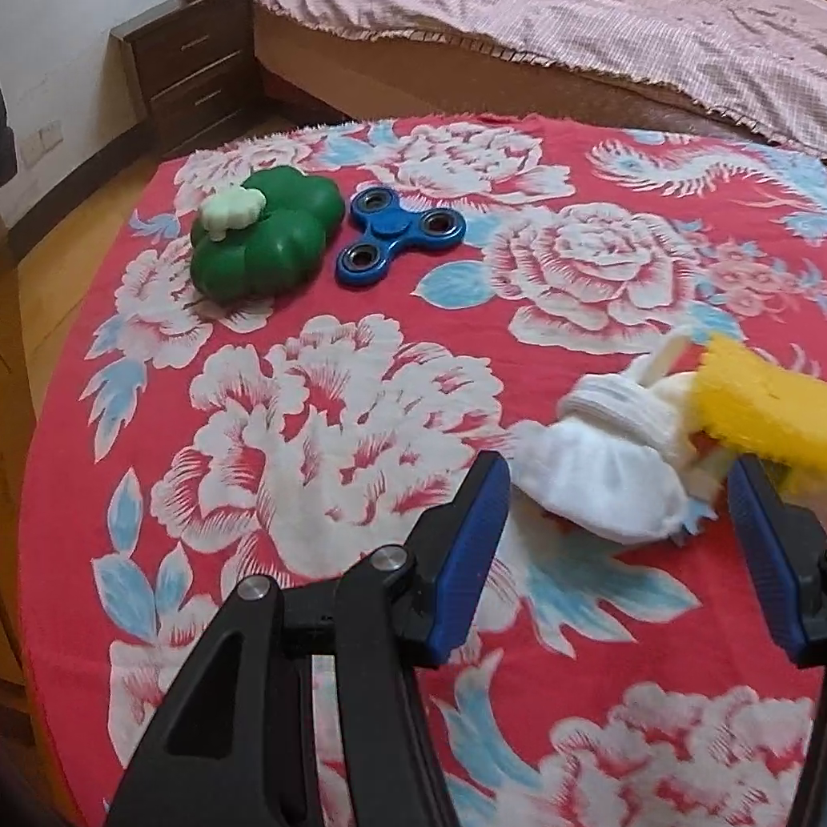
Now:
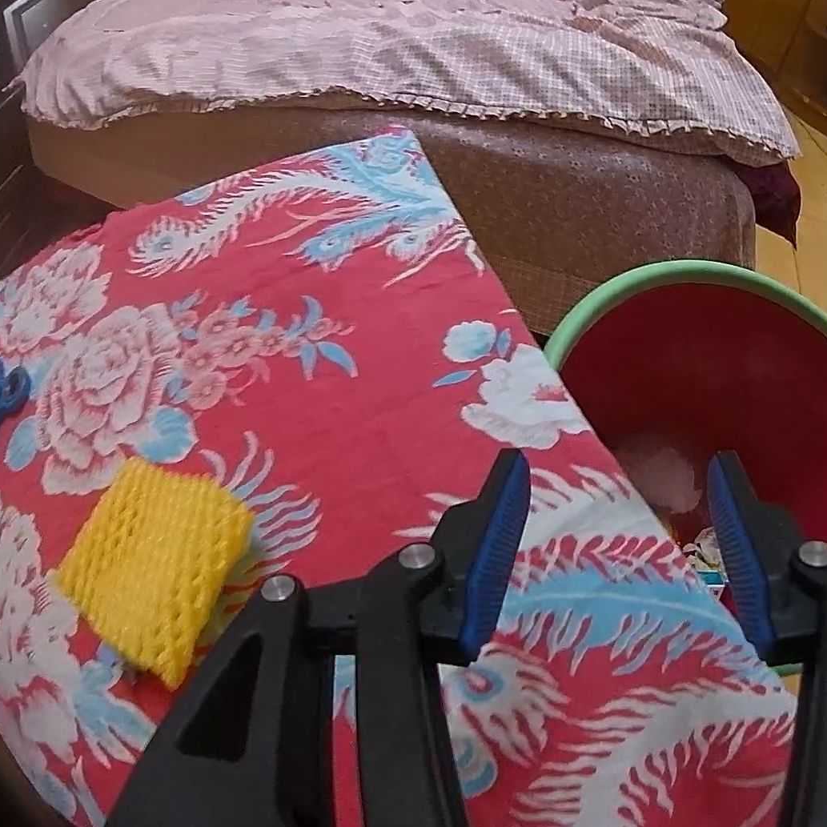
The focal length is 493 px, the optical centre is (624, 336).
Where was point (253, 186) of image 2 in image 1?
[707, 152]
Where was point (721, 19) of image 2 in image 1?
out of view
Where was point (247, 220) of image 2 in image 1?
[718, 179]
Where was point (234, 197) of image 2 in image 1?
[692, 154]
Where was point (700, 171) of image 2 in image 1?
out of view
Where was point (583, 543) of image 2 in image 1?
out of view
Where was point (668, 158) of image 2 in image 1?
out of view
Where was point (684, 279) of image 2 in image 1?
out of view
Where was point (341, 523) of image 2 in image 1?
out of view
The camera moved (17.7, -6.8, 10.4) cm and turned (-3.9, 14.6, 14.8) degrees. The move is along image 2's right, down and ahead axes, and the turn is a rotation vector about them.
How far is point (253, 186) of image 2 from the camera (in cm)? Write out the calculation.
Match in image 1: (707, 152)
Lens distortion: too large to triangulate
Depth by eye: about 24.6 cm
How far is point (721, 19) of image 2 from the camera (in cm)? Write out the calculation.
Match in image 1: out of view, so can't triangulate
Depth by eye: about 95.0 cm
